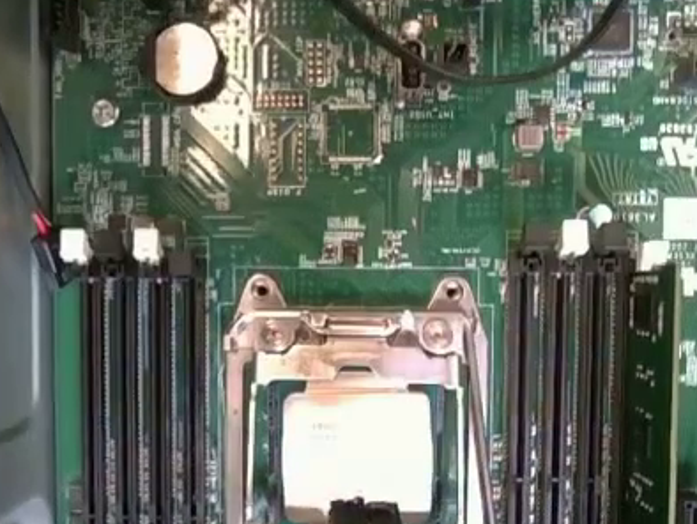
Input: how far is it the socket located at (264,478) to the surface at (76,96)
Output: 0.125 metres
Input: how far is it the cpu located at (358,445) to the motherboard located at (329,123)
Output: 0.093 metres
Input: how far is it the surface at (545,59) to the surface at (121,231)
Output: 0.132 metres
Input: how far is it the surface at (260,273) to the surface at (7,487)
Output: 0.091 metres
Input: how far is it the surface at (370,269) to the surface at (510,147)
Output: 0.053 metres
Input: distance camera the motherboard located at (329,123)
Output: 0.207 metres
